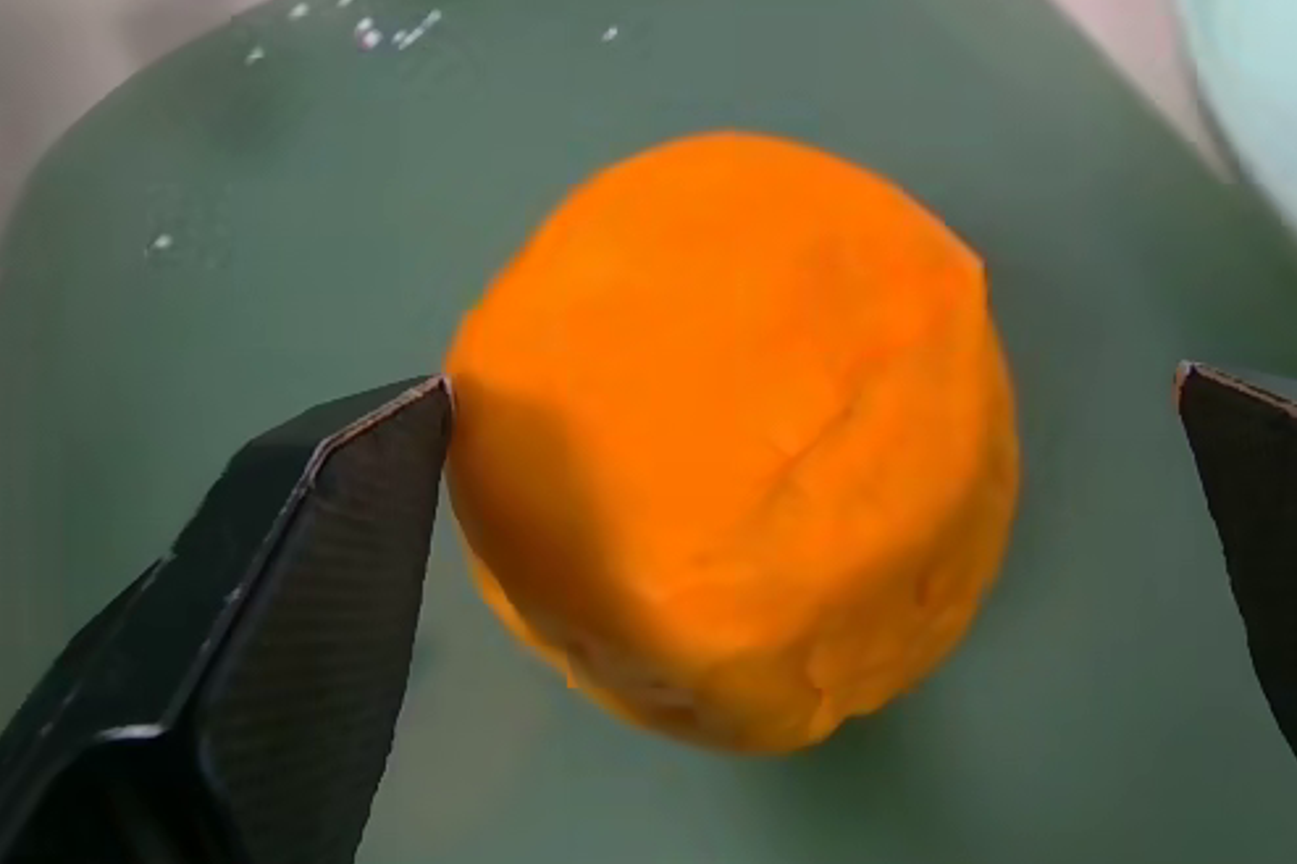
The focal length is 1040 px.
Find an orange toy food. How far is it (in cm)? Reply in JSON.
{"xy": [731, 453], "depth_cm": 9.9}
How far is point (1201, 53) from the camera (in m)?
0.19
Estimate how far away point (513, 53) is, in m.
0.22
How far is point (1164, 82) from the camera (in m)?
0.19
